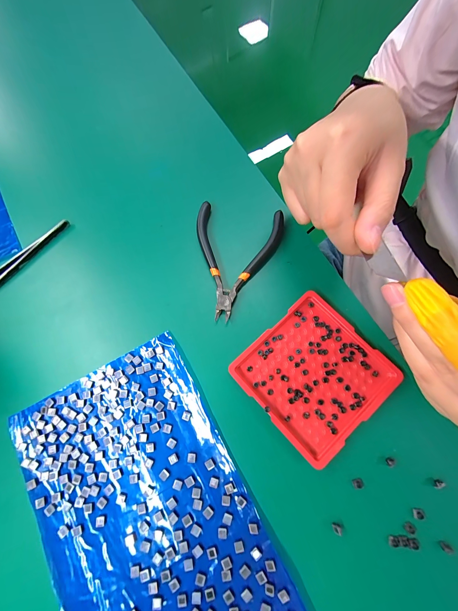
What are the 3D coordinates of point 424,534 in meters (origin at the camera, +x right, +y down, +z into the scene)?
(0.140, 0.163, 0.176)

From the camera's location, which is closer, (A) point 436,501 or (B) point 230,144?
(A) point 436,501

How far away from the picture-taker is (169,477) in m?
0.191

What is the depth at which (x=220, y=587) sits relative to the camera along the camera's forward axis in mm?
173

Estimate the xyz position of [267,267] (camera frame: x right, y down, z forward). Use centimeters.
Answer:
(3.6, -3.5, 23.3)

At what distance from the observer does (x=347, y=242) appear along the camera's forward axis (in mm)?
151

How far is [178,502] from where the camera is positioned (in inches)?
7.34

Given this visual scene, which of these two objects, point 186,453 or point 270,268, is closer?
point 186,453

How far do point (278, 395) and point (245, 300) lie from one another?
3.44 inches

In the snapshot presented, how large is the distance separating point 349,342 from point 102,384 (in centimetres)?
21.3

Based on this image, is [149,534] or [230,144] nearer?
[149,534]

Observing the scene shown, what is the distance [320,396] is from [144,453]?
14.8 cm

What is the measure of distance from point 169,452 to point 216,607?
103 millimetres

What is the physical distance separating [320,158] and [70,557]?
0.319 m

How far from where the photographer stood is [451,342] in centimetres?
11.4

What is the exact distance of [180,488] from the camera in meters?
0.187

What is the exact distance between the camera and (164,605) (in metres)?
0.171

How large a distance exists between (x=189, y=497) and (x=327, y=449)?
0.111 meters

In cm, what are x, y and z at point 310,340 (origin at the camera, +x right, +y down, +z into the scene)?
(7.0, 3.0, 21.2)

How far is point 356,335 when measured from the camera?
8.11 inches

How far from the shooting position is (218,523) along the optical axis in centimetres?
18.2
